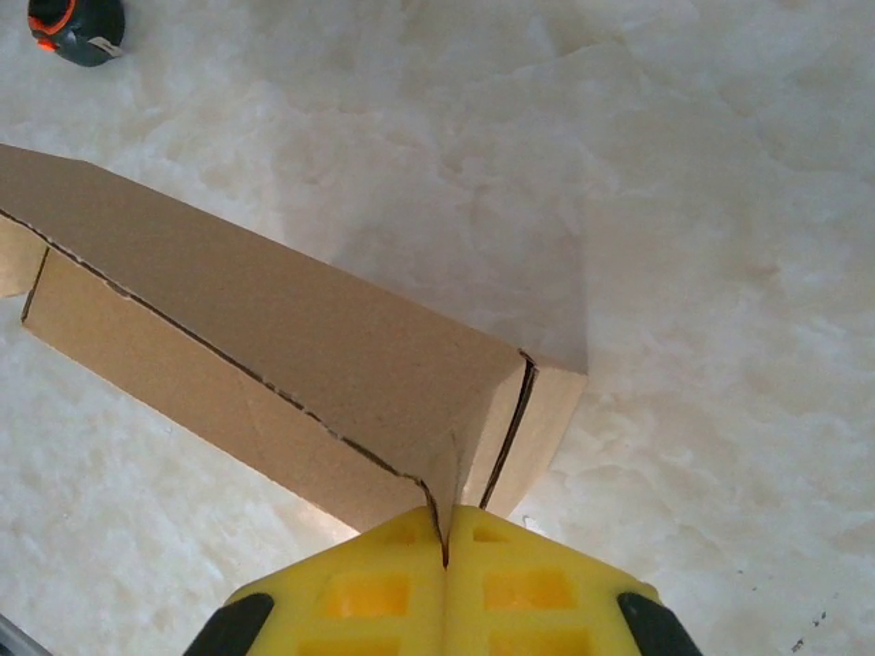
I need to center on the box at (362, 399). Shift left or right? left
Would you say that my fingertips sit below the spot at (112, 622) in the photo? no
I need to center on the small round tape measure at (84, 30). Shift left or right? left
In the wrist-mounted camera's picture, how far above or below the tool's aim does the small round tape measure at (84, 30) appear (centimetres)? up by 9.9
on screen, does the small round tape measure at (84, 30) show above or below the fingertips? above
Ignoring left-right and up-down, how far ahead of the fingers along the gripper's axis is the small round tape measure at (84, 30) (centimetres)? 32.6
